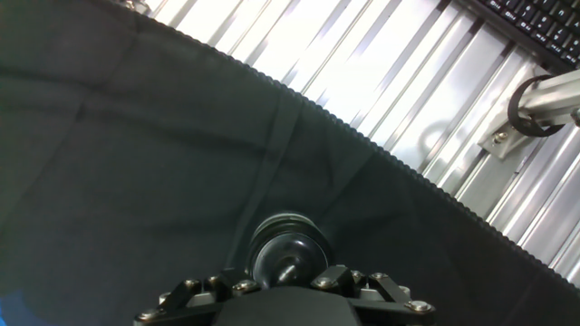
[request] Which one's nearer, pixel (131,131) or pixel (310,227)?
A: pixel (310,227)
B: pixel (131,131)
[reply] A
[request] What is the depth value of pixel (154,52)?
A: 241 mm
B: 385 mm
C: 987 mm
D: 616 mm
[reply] B
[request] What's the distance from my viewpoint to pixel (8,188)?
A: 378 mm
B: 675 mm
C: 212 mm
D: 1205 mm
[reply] A
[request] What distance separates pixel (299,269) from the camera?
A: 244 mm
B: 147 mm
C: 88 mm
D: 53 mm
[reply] A
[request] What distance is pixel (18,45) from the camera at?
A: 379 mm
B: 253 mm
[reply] A
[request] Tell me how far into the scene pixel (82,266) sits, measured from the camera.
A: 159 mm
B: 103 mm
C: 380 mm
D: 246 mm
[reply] C
